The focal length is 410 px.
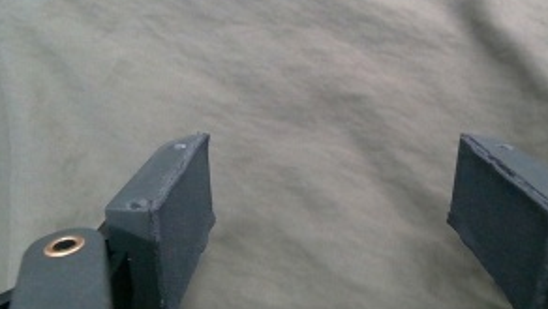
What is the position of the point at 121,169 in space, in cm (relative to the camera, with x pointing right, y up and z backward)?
(-5.5, -0.5, -15.0)

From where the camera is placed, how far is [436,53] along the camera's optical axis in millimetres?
158

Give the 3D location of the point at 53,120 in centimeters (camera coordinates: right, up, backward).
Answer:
(-8.6, 1.3, -16.4)

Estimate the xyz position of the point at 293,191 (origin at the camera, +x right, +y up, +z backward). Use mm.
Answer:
(7, -12, -137)

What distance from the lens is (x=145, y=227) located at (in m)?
0.070

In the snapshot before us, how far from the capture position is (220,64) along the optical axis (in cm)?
17.1

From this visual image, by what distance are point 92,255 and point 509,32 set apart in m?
0.162

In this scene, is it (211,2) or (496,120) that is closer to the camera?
(496,120)

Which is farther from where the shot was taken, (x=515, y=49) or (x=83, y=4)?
(x=83, y=4)

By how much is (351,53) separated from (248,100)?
0.047m

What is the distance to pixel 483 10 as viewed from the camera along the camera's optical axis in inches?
6.24

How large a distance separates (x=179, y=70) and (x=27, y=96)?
0.200ft

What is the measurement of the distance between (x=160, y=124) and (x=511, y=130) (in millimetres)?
129

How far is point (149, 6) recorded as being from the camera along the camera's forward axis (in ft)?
0.609

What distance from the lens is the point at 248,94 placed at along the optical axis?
16.4 cm

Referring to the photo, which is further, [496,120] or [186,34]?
[186,34]

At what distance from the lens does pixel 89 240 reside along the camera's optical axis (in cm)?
6.8

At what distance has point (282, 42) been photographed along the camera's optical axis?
0.563 feet

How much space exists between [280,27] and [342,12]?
2.7 cm

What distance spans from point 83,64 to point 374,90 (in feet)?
0.395

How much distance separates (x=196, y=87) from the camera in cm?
16.7
